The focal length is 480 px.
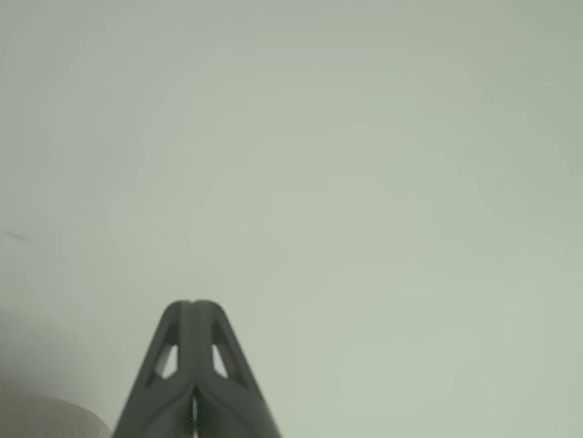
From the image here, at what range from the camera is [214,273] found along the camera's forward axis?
0.740 meters

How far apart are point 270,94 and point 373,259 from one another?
269 millimetres

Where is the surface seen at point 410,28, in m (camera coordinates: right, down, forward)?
(0.135, -0.220, 0.620)

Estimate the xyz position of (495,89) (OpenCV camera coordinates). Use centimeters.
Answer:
(23.9, -15.1, 63.9)

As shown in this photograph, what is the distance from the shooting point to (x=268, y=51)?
636 mm

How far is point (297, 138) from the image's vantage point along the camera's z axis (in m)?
0.648

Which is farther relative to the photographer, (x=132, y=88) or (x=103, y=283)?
(x=103, y=283)

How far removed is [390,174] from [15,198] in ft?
1.784

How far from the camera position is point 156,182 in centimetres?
65.4

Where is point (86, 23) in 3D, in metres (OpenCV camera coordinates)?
(-0.248, -0.239, 0.576)

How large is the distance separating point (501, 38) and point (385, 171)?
192 mm

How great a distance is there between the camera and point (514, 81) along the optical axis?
0.637m

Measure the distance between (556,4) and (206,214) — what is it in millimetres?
476

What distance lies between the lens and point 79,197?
67.5 centimetres

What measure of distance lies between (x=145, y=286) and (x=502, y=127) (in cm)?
55.2

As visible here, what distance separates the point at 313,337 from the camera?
2.497ft

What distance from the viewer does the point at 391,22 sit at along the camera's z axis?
0.617 metres

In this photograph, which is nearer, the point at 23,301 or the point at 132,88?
the point at 132,88

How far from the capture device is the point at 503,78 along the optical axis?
635mm

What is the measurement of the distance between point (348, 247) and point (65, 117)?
43.2 cm
